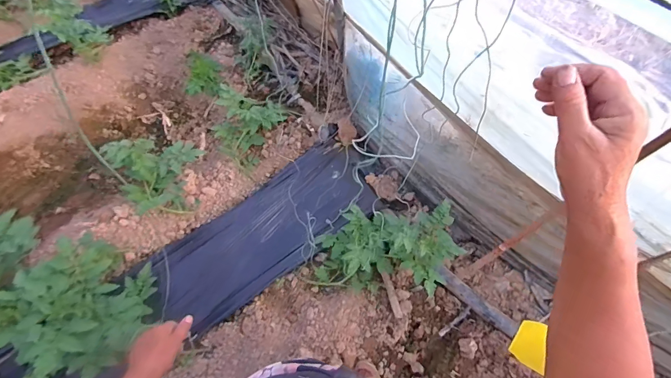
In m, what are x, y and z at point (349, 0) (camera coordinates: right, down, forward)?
(0.059, -0.774, 1.425)

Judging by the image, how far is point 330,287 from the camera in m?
1.38

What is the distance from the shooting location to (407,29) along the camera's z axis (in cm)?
133.4

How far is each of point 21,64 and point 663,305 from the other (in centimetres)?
291.6

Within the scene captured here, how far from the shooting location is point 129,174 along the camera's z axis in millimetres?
1460

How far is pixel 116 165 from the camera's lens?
1.42 meters

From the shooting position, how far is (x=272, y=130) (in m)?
1.71

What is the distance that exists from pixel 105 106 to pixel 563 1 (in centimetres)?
271.7

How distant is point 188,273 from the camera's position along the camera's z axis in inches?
54.65

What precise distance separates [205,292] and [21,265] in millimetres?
632

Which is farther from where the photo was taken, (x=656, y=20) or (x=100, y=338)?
(x=656, y=20)

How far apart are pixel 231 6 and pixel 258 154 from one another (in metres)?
1.07

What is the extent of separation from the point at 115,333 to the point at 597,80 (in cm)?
130.9

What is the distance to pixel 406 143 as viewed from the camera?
1502 millimetres

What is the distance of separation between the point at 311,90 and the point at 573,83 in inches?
63.21

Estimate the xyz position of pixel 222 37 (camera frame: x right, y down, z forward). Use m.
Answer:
(-0.679, -0.911, 2.097)

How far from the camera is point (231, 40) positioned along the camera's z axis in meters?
2.07

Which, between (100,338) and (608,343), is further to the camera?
(100,338)

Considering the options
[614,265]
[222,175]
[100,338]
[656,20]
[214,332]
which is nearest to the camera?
[614,265]

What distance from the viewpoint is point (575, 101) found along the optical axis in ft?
0.97

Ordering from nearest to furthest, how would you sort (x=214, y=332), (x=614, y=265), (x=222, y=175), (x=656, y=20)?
(x=614, y=265), (x=214, y=332), (x=222, y=175), (x=656, y=20)

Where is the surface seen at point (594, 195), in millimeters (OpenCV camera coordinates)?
(221, 6, 298)
